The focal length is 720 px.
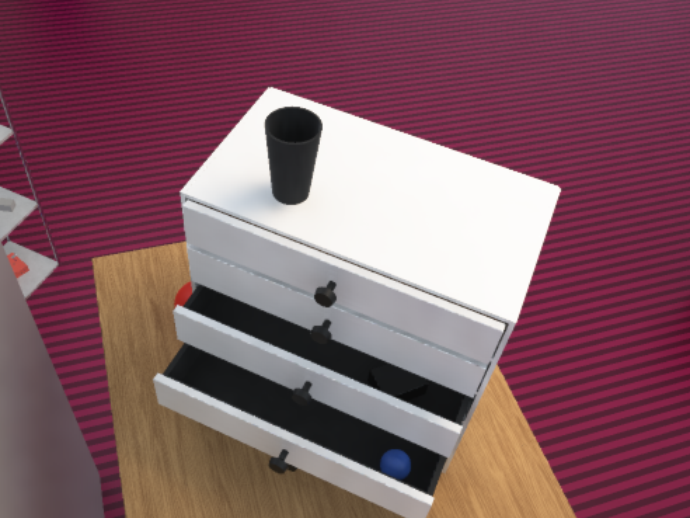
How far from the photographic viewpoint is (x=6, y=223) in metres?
2.161

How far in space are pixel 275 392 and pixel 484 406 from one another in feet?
1.179

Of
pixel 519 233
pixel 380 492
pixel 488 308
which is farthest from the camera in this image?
pixel 380 492

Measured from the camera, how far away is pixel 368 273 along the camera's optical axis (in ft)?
2.776

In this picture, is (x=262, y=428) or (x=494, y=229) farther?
(x=262, y=428)

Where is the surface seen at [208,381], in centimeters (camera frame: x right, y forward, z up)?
(-20.6, 109.0, -18.4)

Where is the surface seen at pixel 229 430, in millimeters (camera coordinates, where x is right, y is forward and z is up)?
(-163, 1022, -241)

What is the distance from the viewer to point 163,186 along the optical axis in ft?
8.964

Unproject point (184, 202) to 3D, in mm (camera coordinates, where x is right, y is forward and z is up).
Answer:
(-201, 903, 70)

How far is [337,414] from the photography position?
1073 mm

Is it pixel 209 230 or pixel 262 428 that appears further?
pixel 262 428

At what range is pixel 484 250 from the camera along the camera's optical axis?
87.3 cm

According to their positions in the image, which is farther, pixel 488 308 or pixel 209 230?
pixel 209 230

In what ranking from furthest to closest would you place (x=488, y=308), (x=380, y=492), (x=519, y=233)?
1. (x=380, y=492)
2. (x=519, y=233)
3. (x=488, y=308)

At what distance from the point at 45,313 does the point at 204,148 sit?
925mm

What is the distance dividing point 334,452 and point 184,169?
202.9 centimetres

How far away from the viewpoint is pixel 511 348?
240.0 cm

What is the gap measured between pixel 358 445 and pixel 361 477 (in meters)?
0.092

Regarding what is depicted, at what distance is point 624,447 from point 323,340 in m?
1.626

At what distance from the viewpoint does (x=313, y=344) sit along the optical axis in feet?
3.448

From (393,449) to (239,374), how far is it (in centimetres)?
26.3

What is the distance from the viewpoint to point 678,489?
7.014 ft

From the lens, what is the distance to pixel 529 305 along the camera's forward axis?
252.2 centimetres
